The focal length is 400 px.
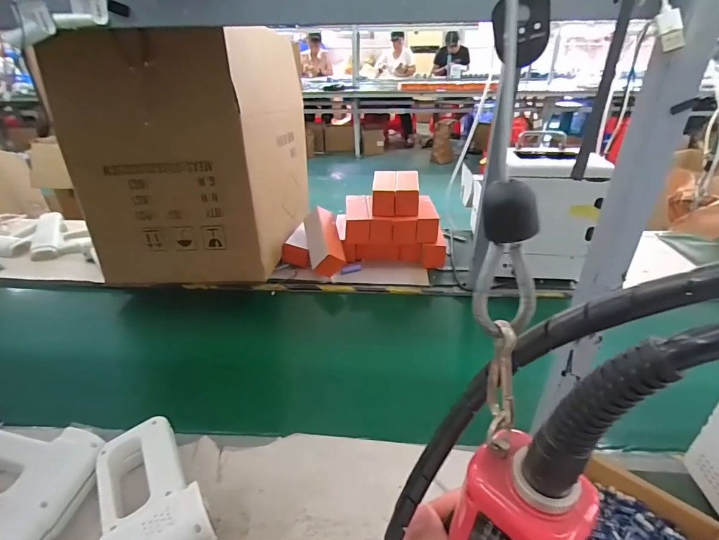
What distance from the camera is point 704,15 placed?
287mm

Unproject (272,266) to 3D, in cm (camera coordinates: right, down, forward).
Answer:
(-20.5, -0.8, 93.8)

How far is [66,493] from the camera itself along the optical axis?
471 millimetres

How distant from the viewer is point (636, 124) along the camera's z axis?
345 millimetres

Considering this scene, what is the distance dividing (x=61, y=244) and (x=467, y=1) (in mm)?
1390

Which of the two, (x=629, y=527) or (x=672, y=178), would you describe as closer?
(x=629, y=527)

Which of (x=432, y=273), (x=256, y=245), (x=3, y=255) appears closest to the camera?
(x=256, y=245)

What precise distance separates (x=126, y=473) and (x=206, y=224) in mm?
489

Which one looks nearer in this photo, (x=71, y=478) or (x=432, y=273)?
(x=71, y=478)

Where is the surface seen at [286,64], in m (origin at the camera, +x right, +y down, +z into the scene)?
(-0.211, -0.599, 1.165)

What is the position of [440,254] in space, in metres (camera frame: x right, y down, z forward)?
(0.206, -0.039, 1.019)

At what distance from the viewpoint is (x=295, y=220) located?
3.858 ft

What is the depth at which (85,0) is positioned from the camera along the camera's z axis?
0.335 meters

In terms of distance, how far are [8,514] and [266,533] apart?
28.2cm

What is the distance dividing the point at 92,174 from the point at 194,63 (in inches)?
12.78

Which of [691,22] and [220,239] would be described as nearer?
[691,22]

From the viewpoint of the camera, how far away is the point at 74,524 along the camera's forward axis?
1.578 ft

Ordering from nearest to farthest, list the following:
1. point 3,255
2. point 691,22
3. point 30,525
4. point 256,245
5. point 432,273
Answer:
point 691,22, point 30,525, point 256,245, point 432,273, point 3,255

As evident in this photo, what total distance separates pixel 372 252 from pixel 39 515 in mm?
766

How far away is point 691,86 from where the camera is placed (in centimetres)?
31.0

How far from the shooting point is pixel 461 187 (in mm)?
1391

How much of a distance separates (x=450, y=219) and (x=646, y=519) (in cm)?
108.9

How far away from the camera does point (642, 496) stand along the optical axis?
0.473m
